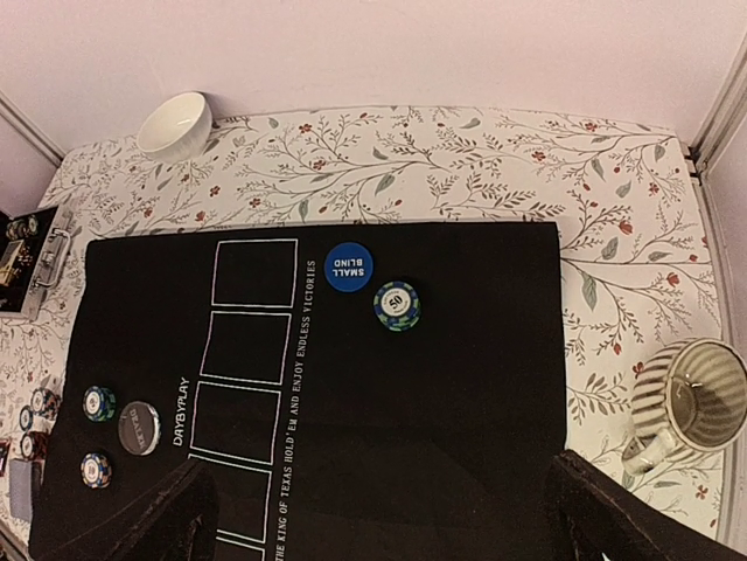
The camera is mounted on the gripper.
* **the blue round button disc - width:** 0.047 metres
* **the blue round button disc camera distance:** 0.385 metres
